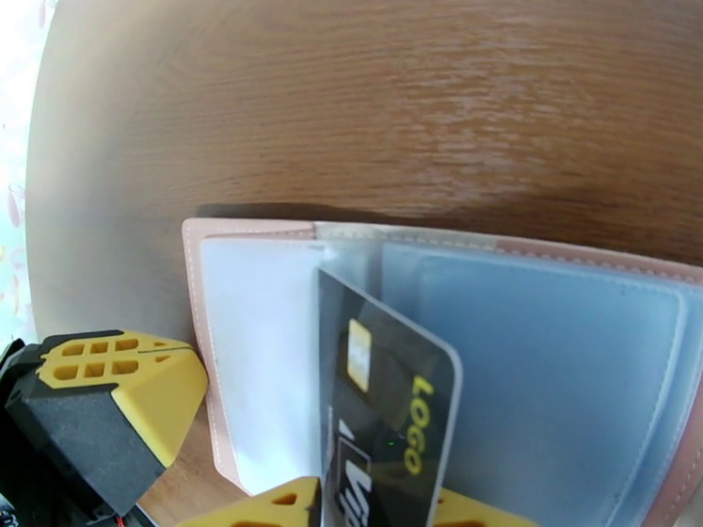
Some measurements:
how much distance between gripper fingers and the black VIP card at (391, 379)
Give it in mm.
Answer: 43 millimetres
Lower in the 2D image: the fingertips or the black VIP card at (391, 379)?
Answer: the fingertips
